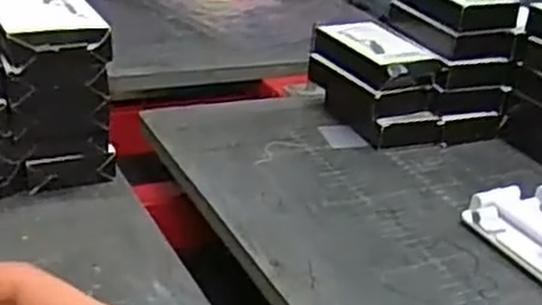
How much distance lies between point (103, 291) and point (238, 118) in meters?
0.291

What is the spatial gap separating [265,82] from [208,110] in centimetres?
15.8

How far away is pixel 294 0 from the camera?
114.7 centimetres

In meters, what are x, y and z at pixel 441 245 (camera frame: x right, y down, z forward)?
(0.131, 0.071, 0.571)

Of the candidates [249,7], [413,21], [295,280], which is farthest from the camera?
[249,7]

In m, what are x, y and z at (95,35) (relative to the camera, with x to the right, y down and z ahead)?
(-0.124, -0.083, 0.558)

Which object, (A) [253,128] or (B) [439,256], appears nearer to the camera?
(B) [439,256]

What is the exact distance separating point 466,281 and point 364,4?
68.1 cm

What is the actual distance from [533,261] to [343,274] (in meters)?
0.143

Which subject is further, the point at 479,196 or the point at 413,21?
the point at 413,21

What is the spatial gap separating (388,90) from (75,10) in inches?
11.27

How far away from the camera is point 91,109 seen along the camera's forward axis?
0.580 m

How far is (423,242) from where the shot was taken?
573 mm

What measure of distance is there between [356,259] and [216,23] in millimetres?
564

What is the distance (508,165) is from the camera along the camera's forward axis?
70.9 centimetres

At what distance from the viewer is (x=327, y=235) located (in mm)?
570

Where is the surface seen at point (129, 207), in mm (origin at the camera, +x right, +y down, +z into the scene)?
(-108, 42, 592)

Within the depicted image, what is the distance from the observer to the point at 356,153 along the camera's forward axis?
70.2 centimetres

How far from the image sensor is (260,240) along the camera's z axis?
1.822 feet

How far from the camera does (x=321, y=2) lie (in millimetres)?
1126

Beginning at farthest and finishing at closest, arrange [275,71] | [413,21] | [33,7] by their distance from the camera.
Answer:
[275,71] → [413,21] → [33,7]

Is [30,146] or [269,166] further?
[269,166]

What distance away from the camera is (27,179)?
594mm
